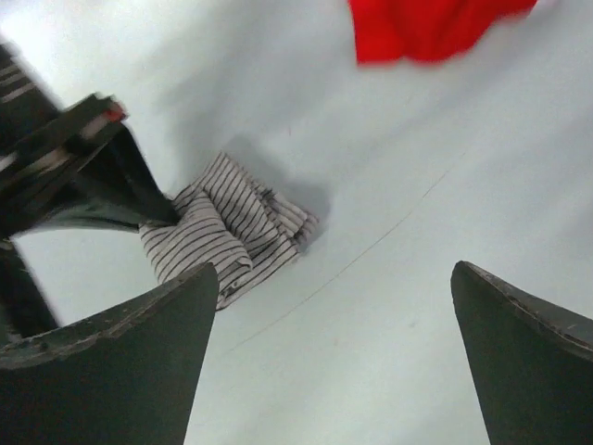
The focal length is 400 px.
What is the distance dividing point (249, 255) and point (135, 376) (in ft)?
0.706

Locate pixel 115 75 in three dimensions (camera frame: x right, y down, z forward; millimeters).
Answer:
(-158, -129, 366)

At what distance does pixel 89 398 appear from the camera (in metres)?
0.075

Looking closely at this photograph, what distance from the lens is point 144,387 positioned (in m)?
0.095

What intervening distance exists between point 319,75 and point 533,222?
214mm

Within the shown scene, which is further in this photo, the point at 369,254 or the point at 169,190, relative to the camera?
the point at 169,190

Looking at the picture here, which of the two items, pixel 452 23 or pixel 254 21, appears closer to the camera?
pixel 452 23

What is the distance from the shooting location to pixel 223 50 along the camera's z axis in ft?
1.170

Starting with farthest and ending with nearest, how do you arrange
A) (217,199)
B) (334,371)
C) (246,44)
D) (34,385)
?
(246,44), (217,199), (334,371), (34,385)

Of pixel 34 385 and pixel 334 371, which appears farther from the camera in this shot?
pixel 334 371

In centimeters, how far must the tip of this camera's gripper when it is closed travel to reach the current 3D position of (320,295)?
16.6

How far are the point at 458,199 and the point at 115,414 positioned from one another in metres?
0.285

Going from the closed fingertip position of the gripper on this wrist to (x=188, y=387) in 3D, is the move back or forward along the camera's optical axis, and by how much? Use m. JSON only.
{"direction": "back", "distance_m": 0.027}

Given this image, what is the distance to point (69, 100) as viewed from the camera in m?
0.367

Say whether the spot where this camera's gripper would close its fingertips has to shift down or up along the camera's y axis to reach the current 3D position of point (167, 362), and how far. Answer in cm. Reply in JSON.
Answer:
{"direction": "down", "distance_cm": 1.8}

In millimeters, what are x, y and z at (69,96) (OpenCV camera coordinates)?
(-197, -110, 368)

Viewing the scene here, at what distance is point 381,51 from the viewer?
32.9cm

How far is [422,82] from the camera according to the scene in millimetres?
327

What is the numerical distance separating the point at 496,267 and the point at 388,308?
3.53 inches

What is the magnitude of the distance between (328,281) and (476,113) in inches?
7.26

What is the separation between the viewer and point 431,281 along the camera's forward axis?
300 mm

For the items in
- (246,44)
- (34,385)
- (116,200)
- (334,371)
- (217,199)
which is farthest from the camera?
(246,44)

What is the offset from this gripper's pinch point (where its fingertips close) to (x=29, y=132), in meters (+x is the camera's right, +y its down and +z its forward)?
(-0.142, -0.061, 0.055)

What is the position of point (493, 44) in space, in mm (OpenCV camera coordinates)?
(168, -153, 324)

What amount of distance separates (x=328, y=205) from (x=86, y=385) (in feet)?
0.848

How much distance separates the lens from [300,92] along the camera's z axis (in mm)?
340

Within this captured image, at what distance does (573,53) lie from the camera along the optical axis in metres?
0.313
